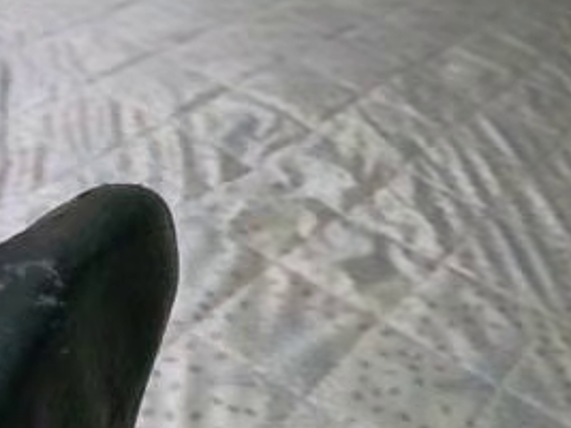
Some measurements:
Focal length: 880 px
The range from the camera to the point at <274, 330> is sixty-two centimetres.
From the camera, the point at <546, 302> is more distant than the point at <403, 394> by ten centimetres.
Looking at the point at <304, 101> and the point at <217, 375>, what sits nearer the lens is the point at <217, 375>.
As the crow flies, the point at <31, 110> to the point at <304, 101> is twenty-five centimetres.
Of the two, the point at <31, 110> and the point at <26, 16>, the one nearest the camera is the point at <31, 110>.
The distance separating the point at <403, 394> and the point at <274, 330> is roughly ten centimetres.
